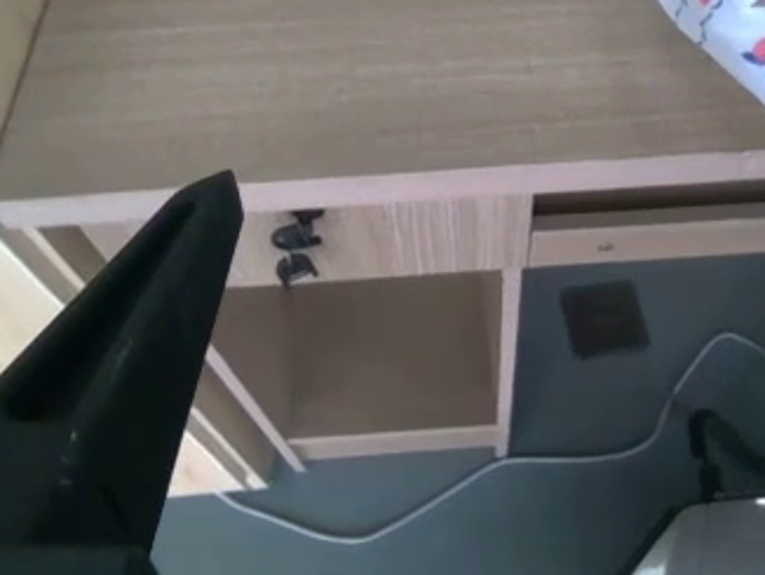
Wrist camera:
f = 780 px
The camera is 36.0 centimetres above the counter.
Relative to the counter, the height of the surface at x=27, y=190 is 0.0 centimetres.
